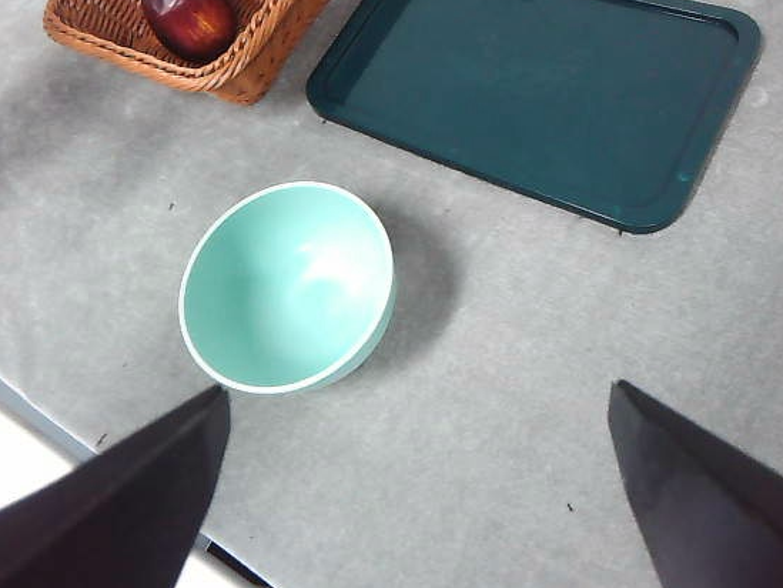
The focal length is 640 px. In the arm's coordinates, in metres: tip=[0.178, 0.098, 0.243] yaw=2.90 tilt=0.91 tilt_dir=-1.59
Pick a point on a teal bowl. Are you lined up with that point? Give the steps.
Teal bowl: at (288, 286)
Spot straight below the gripper: (543, 527)
Offset right in the picture ≈ -0.142 m
Offset up in the picture ≈ 0.139 m
Picture right, in the arm's axes = (cos(yaw), sin(yaw)) = (cos(2.90), sin(2.90)) = (-0.971, 0.239)
Picture up, in the arm's axes = (-sin(yaw), cos(yaw)) = (-0.239, -0.971)
Move = offset right × picture right + offset up × picture up = -0.142 × (-0.971, 0.239) + 0.139 × (-0.239, -0.971) = (0.105, -0.169) m
Goal = tip + move = (0.178, 0.098) + (0.105, -0.169) = (0.283, -0.071) m
Length of the move = √(0.105² + (-0.169)²) = 0.199 m
Lined up (within 0.02 m)? 0.199 ≥ 0.02, so no
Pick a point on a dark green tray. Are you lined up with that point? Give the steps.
Dark green tray: at (538, 80)
Spot straight below the gripper: (543, 527)
Offset right in the picture ≈ 0.022 m
Offset up in the picture ≈ 0.265 m
Picture right, in the arm's axes = (cos(yaw), sin(yaw)) = (cos(2.90), sin(2.90)) = (-0.971, 0.239)
Picture up, in the arm's axes = (-sin(yaw), cos(yaw)) = (-0.239, -0.971)
Move = offset right × picture right + offset up × picture up = 0.022 × (-0.971, 0.239) + 0.265 × (-0.239, -0.971) = (-0.085, -0.252) m
Goal = tip + move = (0.178, 0.098) + (-0.085, -0.252) = (0.093, -0.154) m
Length of the move = √((-0.085)² + (-0.252)²) = 0.266 m
Lined up (within 0.02 m)? 0.266 ≥ 0.02, so no
